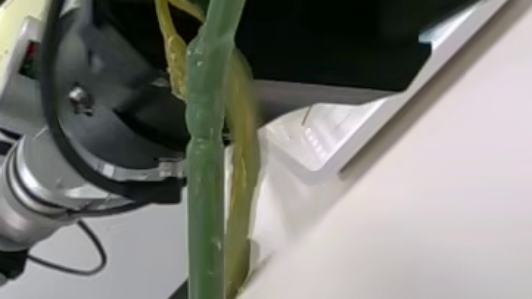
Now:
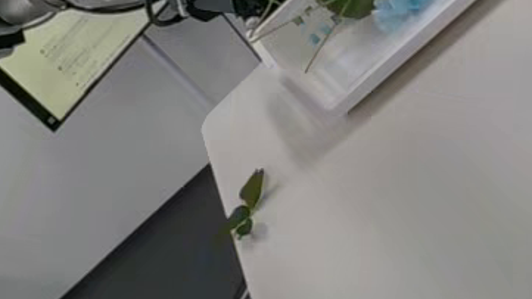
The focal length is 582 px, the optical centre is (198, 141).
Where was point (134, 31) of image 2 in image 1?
hidden
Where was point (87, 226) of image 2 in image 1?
[130, 285]
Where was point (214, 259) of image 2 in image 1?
out of view
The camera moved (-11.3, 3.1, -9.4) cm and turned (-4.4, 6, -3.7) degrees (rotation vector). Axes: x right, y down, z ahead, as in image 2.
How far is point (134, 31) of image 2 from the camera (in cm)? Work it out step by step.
In image 1: hidden, so can't triangulate
Depth by eye ≈ 223.5 cm
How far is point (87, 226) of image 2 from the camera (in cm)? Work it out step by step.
In image 1: (130, 285)
Lens distortion: small
Without the rotation = (130, 285) rotated by (4.4, -6, 3.7) degrees = (61, 234)
Parallax in x = 61 - 87 = -26 px
Pixels from centre = 61 - 198 = -137 px
Depth = (focal length · move right - pixels from centre · move ahead) / parallax = (582 · (-11.3) - (-137) · (-9.4)) / (-26) = (-6576.6 - 1287.8) / (-26) = -7864.4 / (-26) = 302.5 cm
